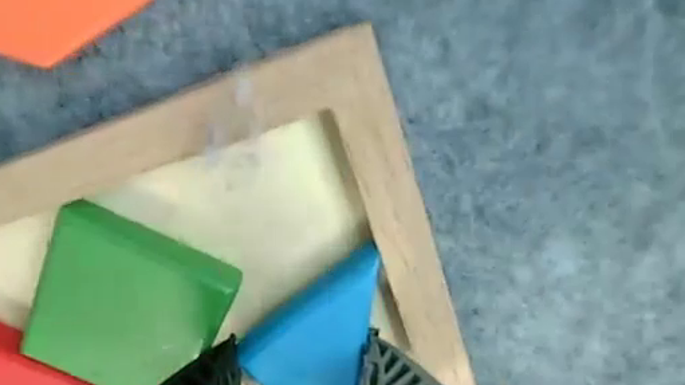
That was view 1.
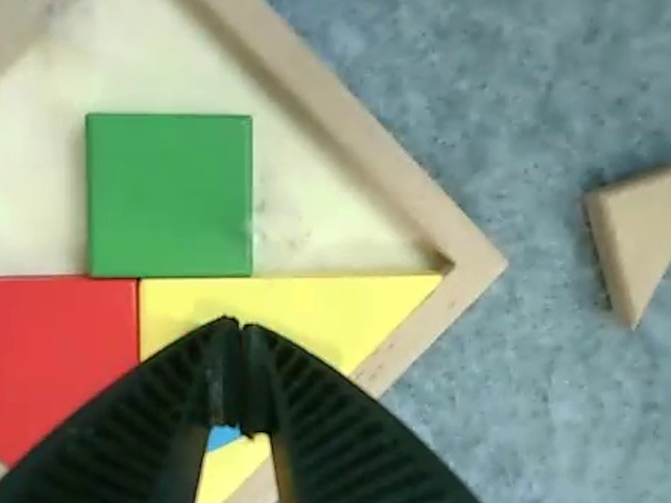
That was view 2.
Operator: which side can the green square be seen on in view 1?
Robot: left
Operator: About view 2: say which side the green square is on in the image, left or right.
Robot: left
